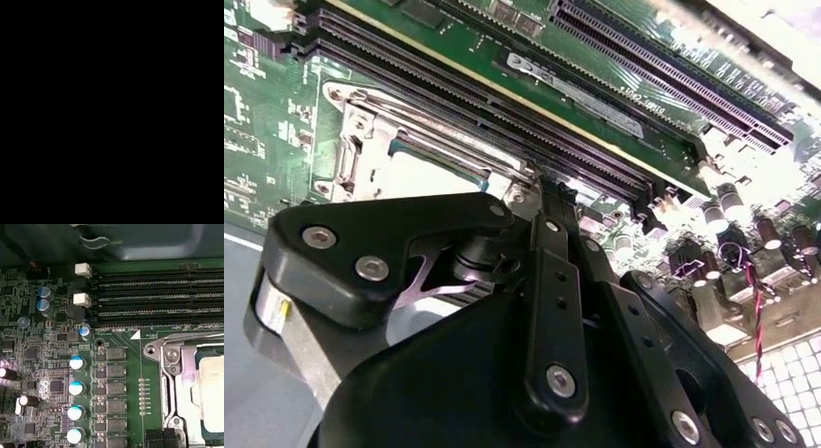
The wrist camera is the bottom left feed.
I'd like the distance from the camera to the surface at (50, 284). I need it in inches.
I'd estimate 7.9 inches.
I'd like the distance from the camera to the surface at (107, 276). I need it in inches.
I'd estimate 7.6 inches.
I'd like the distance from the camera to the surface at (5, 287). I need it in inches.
I'd estimate 8.0 inches.
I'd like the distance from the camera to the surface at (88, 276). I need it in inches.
I'd estimate 7.3 inches.
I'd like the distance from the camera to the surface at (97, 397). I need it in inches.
I'd estimate 7.0 inches.
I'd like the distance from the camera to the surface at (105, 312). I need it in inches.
I'd estimate 7.5 inches.
